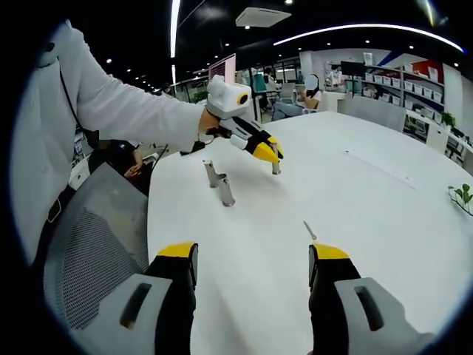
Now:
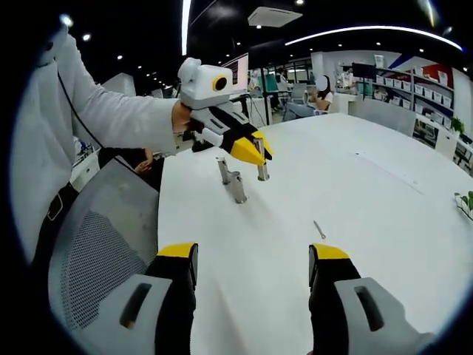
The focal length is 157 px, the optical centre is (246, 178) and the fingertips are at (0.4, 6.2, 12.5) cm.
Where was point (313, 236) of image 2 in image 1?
[305, 237]
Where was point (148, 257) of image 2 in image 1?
[140, 259]
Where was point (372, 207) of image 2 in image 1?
[366, 205]
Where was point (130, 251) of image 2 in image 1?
[125, 254]
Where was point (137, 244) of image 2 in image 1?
[131, 246]
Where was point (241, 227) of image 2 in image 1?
[234, 228]
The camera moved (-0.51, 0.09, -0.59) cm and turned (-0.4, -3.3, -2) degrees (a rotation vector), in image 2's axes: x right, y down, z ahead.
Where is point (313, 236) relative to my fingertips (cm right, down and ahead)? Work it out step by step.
In image 1: (305, 237)
Lens distortion: too large to triangulate
Depth ≈ 21.7 cm
Right of the camera ≈ 10.6 cm
Down from the camera ≈ 9.1 cm
Offset = (right, down, depth) − fingertips = (10.6, 9.1, 21.7) − (0.4, 6.2, 12.5) = (10.2, 2.9, 9.2) cm
Between the fingers? no
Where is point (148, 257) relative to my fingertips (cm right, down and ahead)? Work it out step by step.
In image 1: (140, 259)
Lens distortion: too large to triangulate
Depth ≈ 23.0 cm
Right of the camera ≈ -18.9 cm
Down from the camera ≈ 15.1 cm
Offset = (right, down, depth) − fingertips = (-18.9, 15.1, 23.0) − (0.4, 6.2, 12.5) = (-19.3, 8.9, 10.5) cm
Between the fingers? no
